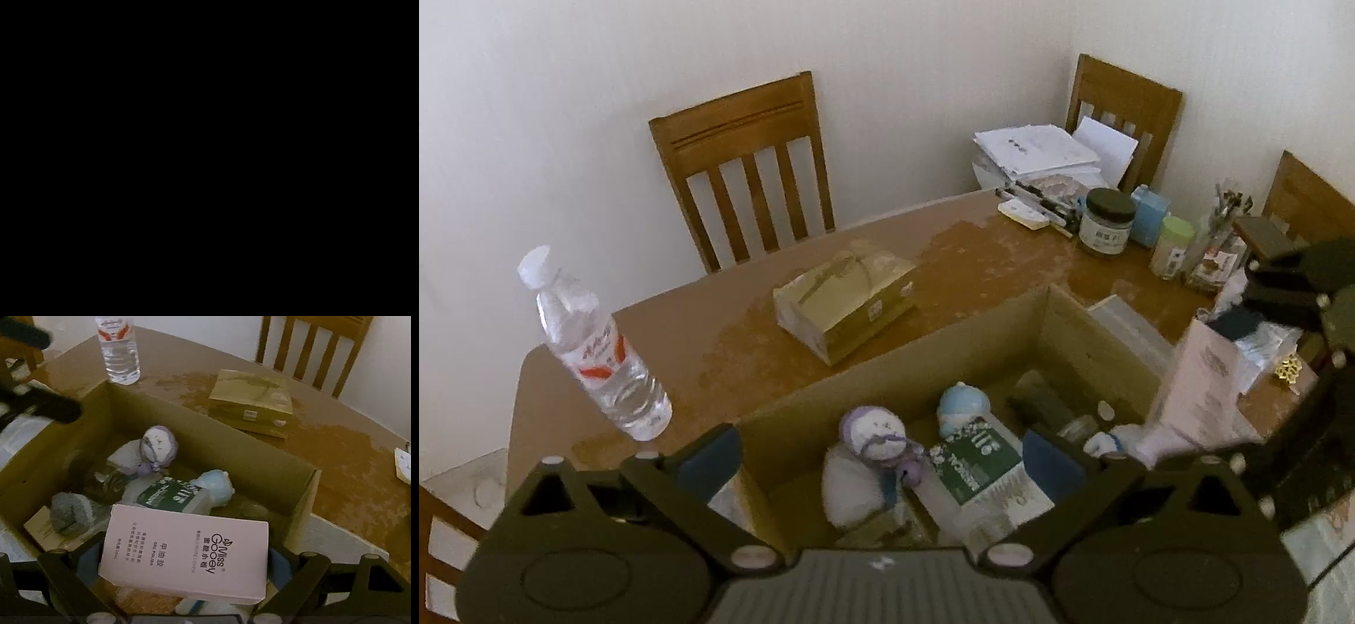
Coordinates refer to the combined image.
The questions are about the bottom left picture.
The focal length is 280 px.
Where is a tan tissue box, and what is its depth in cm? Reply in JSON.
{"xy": [252, 402], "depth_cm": 39.1}
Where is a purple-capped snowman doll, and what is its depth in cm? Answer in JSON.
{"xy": [158, 444], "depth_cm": 31.7}
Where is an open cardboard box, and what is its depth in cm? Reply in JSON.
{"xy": [232, 448], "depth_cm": 30.2}
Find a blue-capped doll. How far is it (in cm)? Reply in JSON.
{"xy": [214, 487], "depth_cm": 31.6}
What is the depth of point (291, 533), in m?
0.248
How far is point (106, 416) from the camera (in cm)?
37.0
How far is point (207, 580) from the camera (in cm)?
10.5
